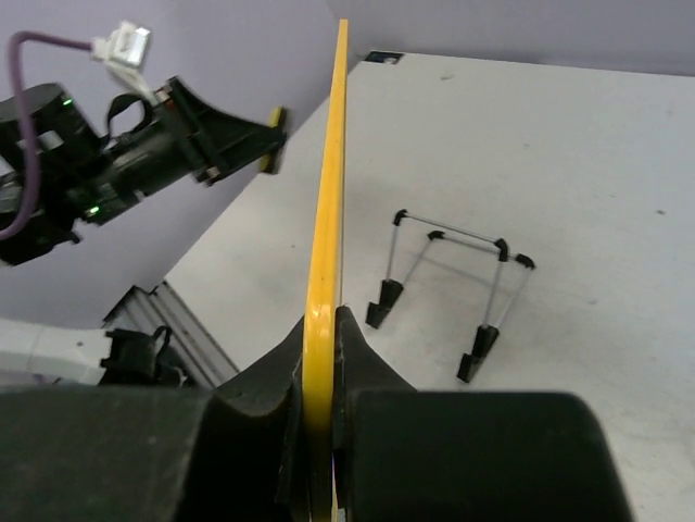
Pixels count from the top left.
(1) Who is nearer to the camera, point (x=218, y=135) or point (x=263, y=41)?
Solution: Point (x=218, y=135).
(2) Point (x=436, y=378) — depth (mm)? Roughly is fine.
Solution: ~508 mm.
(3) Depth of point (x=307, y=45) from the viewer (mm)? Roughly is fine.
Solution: ~949 mm.
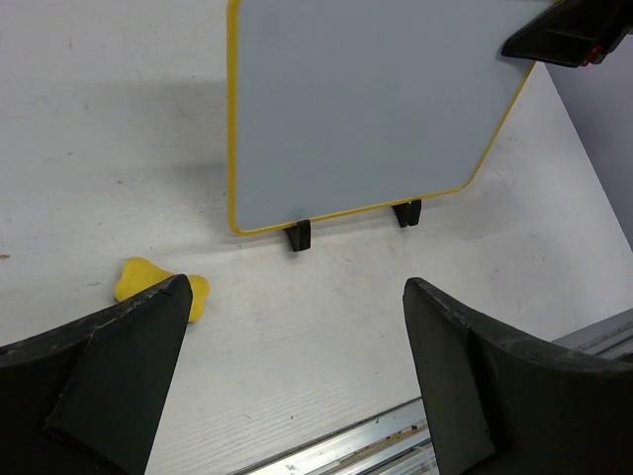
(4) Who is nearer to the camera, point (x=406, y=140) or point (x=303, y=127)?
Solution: Point (x=303, y=127).
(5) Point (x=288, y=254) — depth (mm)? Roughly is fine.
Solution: ~397 mm.
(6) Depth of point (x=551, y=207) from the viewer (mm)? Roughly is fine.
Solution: ~594 mm.
